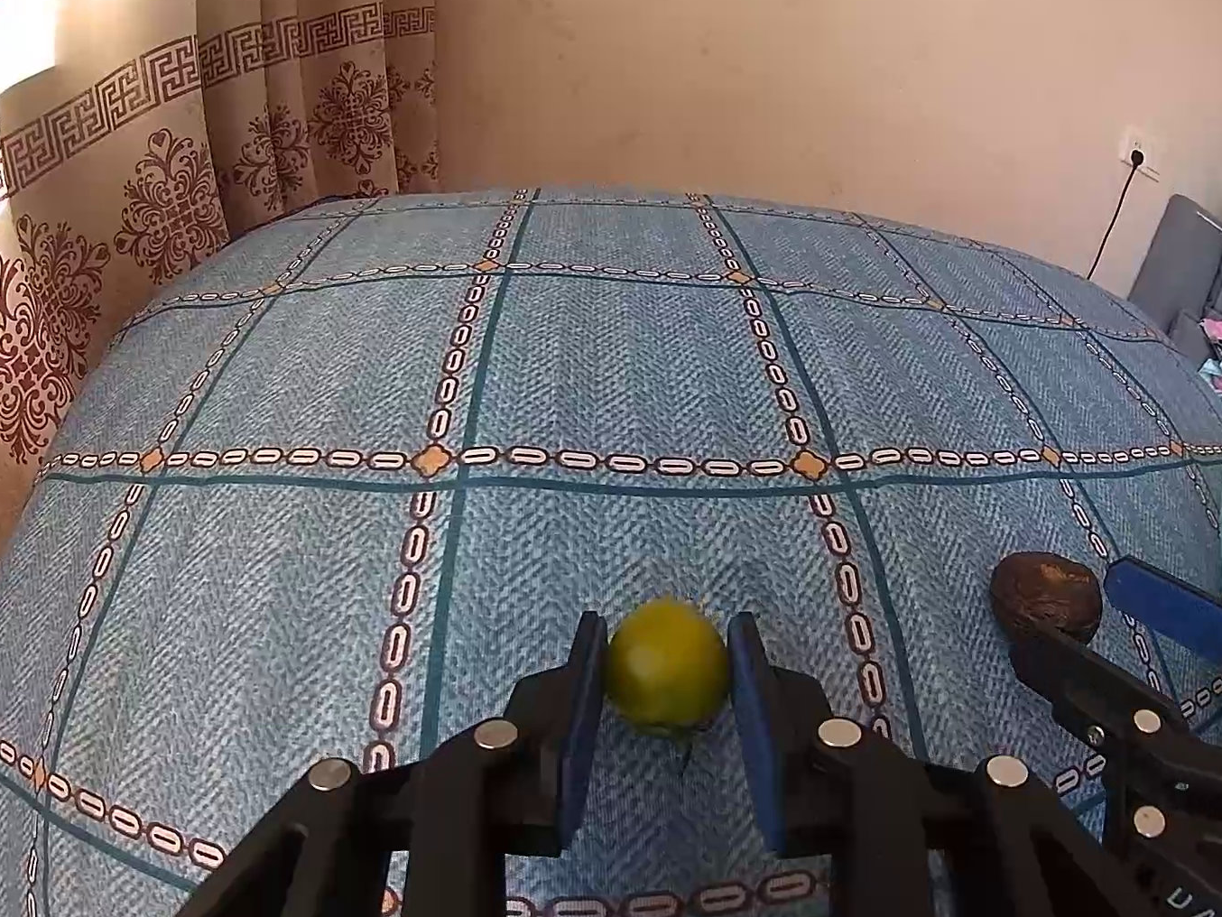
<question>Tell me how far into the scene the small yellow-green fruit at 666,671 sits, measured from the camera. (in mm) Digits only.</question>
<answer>109</answer>
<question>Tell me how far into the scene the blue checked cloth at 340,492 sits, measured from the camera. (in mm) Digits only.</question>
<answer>156</answer>
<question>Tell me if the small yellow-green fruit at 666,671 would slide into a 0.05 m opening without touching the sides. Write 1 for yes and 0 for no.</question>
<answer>1</answer>
